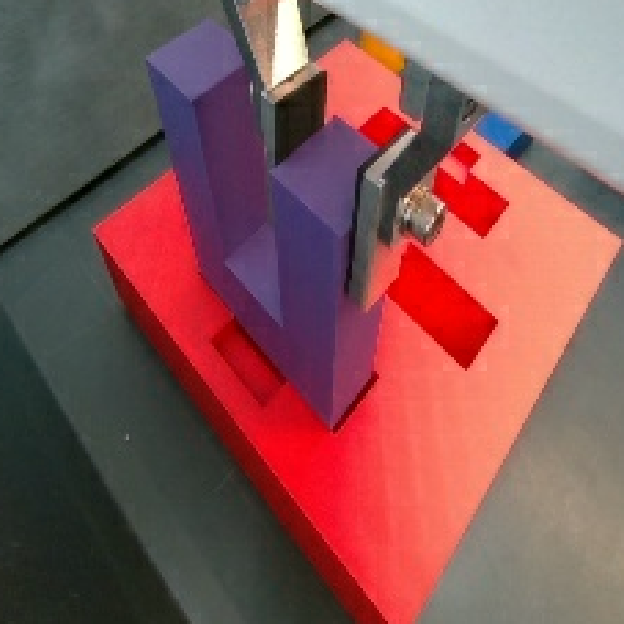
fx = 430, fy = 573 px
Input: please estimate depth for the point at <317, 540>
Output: 19 centimeters or so.
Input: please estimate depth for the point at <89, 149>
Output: 34 centimeters or so.
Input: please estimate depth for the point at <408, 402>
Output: 21 centimeters or so.
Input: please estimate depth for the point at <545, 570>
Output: 23 centimeters or so.
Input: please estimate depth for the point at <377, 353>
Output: 22 centimeters or so.
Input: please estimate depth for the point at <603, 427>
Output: 27 centimeters or so.
